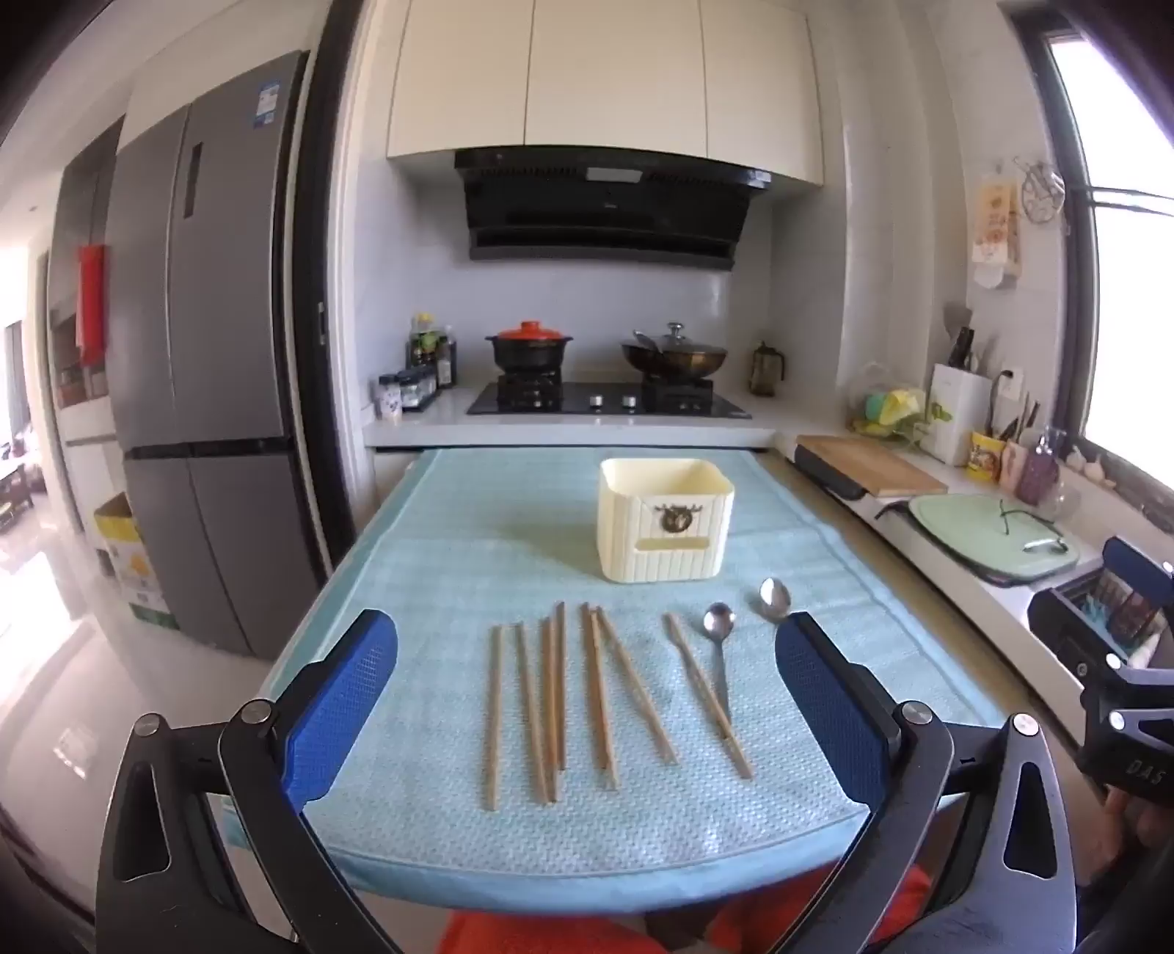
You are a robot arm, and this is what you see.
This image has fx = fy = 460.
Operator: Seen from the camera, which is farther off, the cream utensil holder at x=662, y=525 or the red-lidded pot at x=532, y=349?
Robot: The red-lidded pot
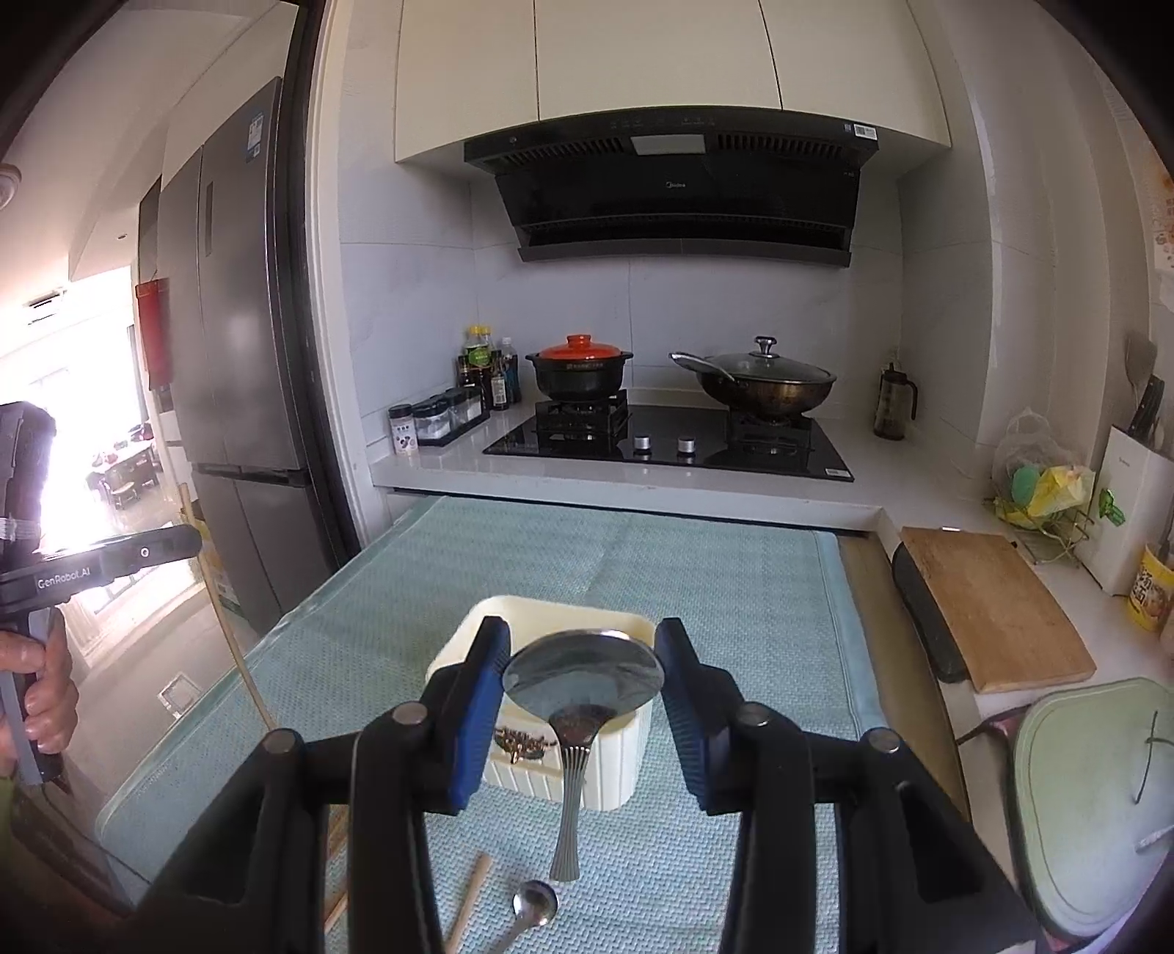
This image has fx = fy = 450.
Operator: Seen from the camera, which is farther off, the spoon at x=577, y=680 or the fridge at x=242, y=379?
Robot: The fridge
